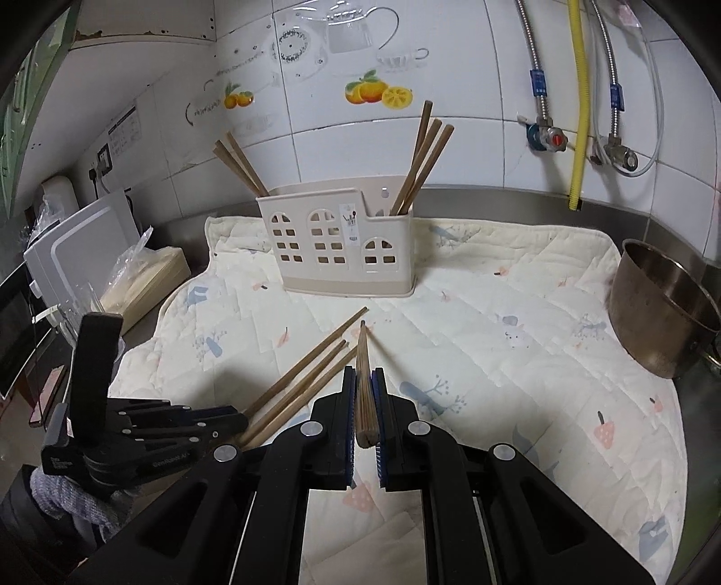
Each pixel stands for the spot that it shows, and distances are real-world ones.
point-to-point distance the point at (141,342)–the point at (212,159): 36.6cm
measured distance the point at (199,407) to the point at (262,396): 7.6cm
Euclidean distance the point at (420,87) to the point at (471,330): 34.3cm
